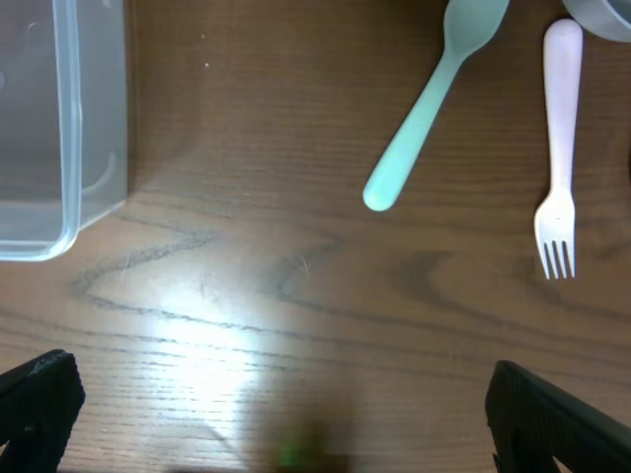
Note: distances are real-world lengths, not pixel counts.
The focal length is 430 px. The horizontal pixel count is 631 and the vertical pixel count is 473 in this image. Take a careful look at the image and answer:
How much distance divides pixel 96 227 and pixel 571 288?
12.92 inches

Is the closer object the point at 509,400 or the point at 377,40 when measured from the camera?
the point at 509,400

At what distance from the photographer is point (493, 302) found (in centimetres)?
30.6

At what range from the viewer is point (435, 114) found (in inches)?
10.91

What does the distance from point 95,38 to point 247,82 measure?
0.100m

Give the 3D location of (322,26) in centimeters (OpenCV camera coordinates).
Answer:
(0.4, -12.9, 26.2)

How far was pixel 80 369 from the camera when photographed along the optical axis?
0.302 metres

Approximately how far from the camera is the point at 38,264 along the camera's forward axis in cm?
28.4

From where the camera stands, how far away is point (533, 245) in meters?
0.299

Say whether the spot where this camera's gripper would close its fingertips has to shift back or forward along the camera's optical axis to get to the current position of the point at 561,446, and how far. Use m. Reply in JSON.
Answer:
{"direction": "back", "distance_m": 0.020}

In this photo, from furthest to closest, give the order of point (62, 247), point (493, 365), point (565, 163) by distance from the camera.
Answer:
point (493, 365), point (565, 163), point (62, 247)

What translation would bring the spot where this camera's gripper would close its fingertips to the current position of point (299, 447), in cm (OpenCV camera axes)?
(-0.4, 12.6, 22.9)

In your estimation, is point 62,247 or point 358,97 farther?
point 358,97

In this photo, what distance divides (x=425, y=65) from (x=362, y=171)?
7.5 cm

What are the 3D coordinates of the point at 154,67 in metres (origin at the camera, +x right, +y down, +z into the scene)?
(-0.102, -0.107, 0.261)

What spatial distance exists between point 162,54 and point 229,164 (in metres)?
0.080

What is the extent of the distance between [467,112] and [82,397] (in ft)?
0.865

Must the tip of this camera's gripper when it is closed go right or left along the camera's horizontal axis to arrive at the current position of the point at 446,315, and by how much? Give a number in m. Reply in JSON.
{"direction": "right", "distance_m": 0.099}

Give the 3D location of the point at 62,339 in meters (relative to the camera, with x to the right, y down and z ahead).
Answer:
(-0.186, 0.076, 0.297)

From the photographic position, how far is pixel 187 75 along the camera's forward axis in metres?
0.264

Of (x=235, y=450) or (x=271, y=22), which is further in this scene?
(x=235, y=450)

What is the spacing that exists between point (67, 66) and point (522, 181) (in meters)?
0.269

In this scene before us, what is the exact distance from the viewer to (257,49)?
0.862 ft

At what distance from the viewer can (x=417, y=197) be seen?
288 millimetres

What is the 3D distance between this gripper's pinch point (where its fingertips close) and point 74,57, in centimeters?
16.4

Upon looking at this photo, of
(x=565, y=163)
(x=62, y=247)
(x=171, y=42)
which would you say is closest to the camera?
(x=62, y=247)

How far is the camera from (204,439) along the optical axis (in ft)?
1.046
